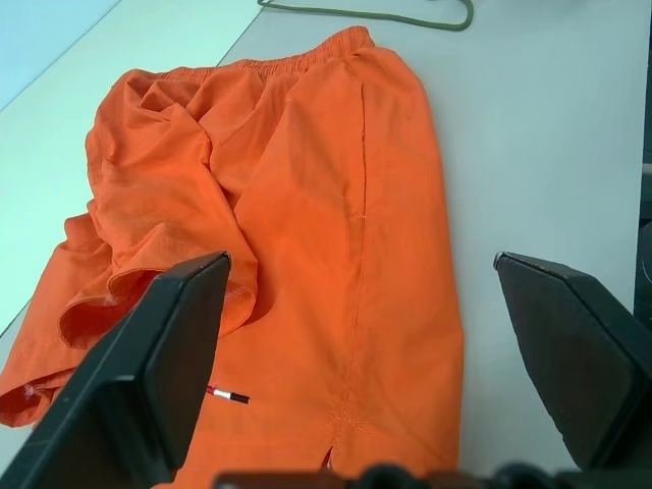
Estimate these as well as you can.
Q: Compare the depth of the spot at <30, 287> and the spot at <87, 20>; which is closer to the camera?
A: The spot at <30, 287>
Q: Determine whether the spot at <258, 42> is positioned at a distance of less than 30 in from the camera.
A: Yes
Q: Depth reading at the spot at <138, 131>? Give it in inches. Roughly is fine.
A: Approximately 14 in
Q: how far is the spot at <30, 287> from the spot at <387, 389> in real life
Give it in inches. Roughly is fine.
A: Approximately 12 in
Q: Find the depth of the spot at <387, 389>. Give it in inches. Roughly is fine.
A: Approximately 7 in
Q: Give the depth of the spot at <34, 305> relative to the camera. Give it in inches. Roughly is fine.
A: Approximately 11 in
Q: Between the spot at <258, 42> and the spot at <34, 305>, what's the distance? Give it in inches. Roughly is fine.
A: Approximately 13 in
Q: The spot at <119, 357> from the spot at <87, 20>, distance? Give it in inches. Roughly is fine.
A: Approximately 31 in
